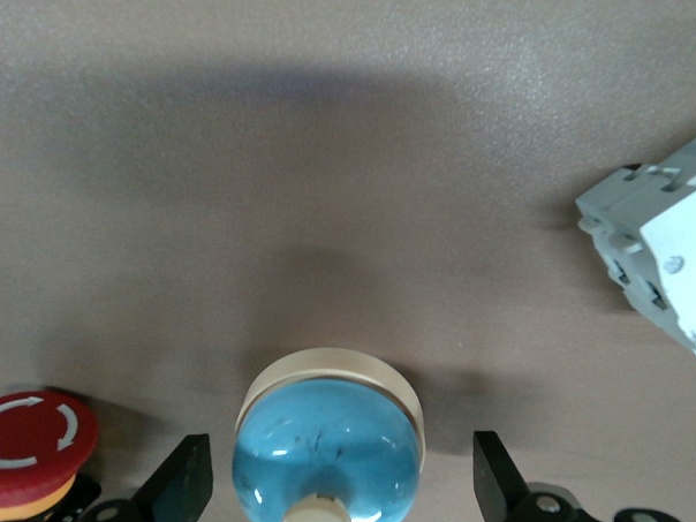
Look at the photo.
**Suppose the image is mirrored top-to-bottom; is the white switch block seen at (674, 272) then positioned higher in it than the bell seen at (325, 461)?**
no

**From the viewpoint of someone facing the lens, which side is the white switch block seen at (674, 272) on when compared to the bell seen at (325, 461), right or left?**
left

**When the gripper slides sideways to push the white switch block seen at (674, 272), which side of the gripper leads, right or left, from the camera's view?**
right

